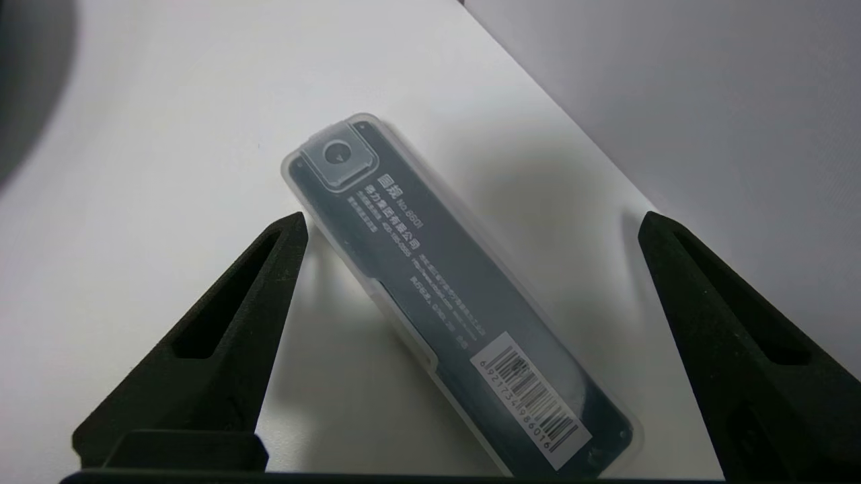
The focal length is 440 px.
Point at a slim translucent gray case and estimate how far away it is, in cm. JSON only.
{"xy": [548, 424], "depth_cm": 10.5}
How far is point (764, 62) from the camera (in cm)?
10.3
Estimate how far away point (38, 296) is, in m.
0.13
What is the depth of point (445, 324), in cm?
11.4
